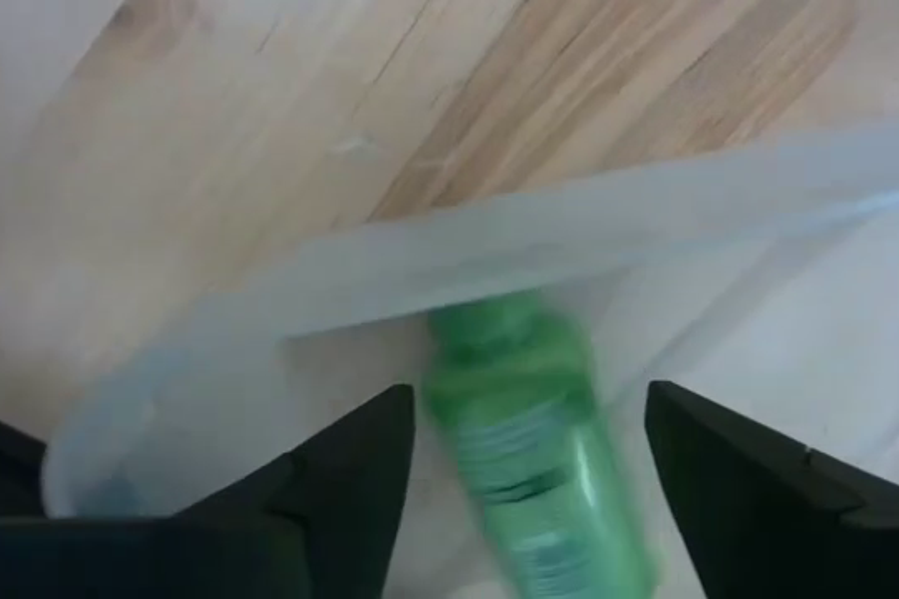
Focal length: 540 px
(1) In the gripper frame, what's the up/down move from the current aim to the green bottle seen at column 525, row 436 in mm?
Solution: Down: 8 millimeters
